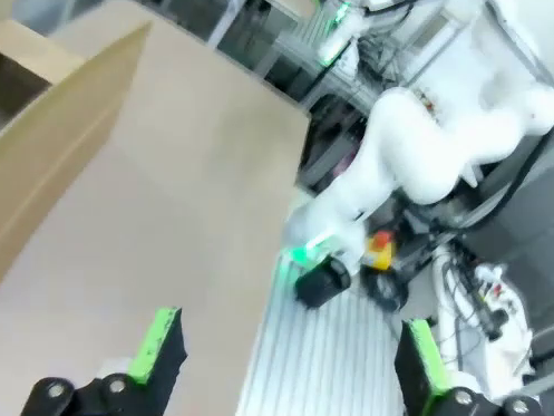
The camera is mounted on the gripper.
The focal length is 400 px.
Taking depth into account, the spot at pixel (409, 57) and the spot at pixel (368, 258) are 184.9 cm apart.
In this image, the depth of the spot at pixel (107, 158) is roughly 59.8 cm.
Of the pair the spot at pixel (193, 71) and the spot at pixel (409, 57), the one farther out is the spot at pixel (409, 57).
